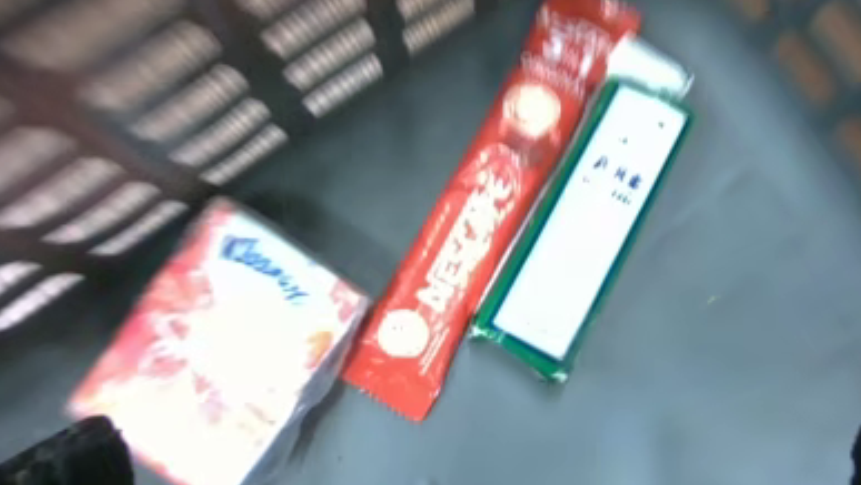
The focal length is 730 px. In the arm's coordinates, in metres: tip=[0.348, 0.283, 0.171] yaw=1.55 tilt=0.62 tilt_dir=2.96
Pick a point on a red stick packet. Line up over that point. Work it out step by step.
Red stick packet: pixel (412, 334)
Spot straight below the gripper: (443, 372)
Gap right in the picture: about -0.010 m
Gap up in the picture: about 0.012 m
Picture right, in the arm's axes = (cos(yaw), sin(yaw)) = (cos(1.55), sin(1.55)) = (0.021, 1.000)
Picture up, in the arm's axes = (-sin(yaw), cos(yaw)) = (-1.000, 0.021)
Move = gap right * picture right + gap up * picture up = -0.010 * (0.021, 1.000) + 0.012 * (-1.000, 0.021) = (-0.012, -0.010) m
Target = tip + move = (0.348, 0.283) + (-0.012, -0.010) = (0.336, 0.273) m
Length of the move = sqrt((-0.012)^2 + (-0.010)^2) = 0.016 m
Lined up before moving (within 0.02 m)? 0.016 < 0.02, so yes
